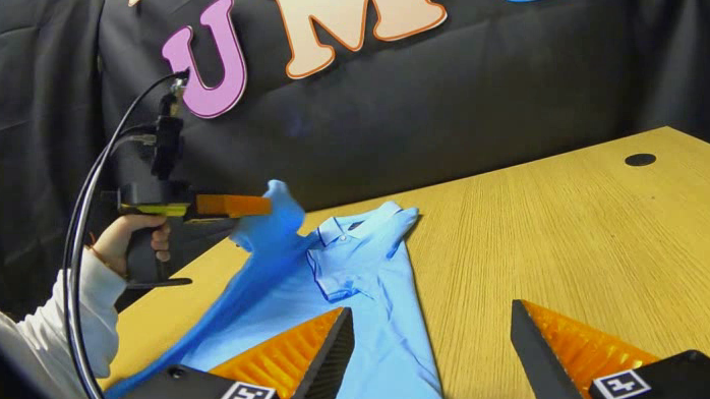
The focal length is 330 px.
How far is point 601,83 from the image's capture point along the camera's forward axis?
0.45 metres

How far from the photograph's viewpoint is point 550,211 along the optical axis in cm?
36.9

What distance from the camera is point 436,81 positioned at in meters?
0.56

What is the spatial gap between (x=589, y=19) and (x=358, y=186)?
0.64 m

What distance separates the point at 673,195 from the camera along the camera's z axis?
0.25m

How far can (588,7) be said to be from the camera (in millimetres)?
395

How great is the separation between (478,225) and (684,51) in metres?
0.66

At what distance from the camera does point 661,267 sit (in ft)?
0.60

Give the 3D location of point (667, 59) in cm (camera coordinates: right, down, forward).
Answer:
(64.3, -32.9, 37.9)

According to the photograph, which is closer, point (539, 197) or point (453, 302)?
point (453, 302)

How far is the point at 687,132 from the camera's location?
0.42 m

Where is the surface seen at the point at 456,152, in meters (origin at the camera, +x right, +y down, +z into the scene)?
(0.199, -0.106, 0.615)

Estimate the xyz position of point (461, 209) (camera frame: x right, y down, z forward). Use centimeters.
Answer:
(16.6, 1.9, 49.3)

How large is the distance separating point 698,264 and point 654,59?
562 millimetres

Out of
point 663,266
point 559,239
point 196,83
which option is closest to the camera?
point 663,266

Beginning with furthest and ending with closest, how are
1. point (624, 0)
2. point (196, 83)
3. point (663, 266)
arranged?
1. point (196, 83)
2. point (624, 0)
3. point (663, 266)

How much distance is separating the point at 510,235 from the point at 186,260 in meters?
0.97

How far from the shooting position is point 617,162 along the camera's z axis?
15.78 inches

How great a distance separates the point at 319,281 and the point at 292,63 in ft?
1.67

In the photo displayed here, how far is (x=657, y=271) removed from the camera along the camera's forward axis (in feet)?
0.60

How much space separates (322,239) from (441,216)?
213 mm

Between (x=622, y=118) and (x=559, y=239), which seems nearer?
(x=559, y=239)
